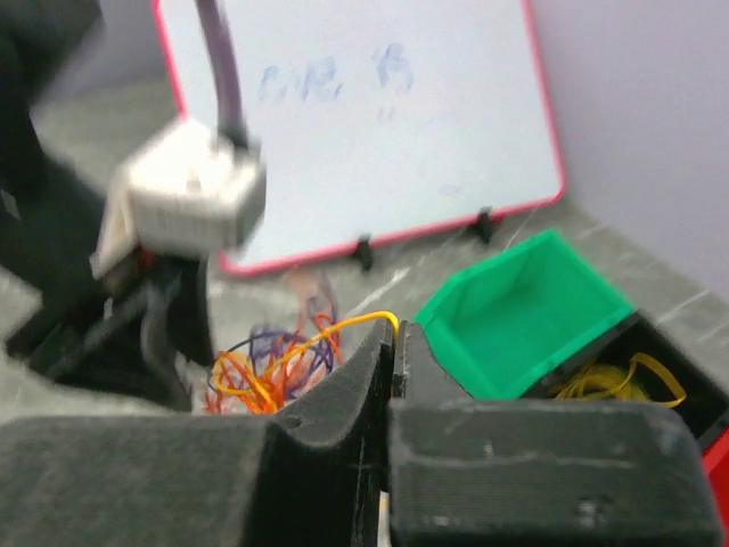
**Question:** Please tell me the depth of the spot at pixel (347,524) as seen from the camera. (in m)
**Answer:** 0.059

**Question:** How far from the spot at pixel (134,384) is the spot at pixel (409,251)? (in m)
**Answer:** 0.358

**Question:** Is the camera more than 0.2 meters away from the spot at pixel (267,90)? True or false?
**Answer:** true

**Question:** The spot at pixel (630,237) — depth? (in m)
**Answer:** 0.629

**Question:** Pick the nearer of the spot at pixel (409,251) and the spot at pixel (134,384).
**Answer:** spot at pixel (134,384)

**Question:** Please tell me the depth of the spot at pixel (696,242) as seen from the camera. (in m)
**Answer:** 0.567

